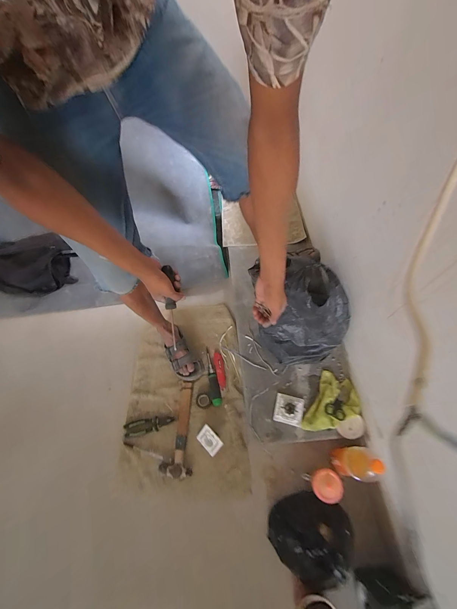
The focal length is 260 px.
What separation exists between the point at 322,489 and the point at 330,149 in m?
0.99

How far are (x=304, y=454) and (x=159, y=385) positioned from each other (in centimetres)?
56.7

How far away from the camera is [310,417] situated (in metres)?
0.81

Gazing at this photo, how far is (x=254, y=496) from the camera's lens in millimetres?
817

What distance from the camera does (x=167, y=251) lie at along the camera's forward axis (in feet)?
3.97

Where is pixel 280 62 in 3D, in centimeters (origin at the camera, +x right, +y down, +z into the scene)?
(5.0, -23.5, 24.9)

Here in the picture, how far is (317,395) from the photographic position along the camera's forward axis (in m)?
0.85

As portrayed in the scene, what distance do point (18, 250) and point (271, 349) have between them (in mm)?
1359

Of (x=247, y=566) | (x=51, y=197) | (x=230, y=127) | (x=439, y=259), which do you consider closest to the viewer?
(x=51, y=197)

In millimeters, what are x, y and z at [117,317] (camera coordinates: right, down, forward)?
(-524, 64, 1213)

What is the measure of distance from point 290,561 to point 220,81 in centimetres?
116.1

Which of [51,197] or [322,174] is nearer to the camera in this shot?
[51,197]

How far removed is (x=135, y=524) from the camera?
0.79m

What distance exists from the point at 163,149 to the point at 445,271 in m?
1.10

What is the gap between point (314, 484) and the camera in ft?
2.38

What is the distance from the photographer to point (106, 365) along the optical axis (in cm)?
117.1

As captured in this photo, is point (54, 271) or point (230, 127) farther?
point (54, 271)

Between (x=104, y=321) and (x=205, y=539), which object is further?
(x=104, y=321)

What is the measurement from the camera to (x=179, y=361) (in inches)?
38.06

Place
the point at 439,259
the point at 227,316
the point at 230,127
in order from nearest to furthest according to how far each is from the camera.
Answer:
the point at 439,259 < the point at 230,127 < the point at 227,316

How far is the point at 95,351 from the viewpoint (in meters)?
1.16

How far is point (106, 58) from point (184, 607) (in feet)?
3.98

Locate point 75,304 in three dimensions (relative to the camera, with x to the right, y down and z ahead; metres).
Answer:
(-0.682, -0.001, 1.143)
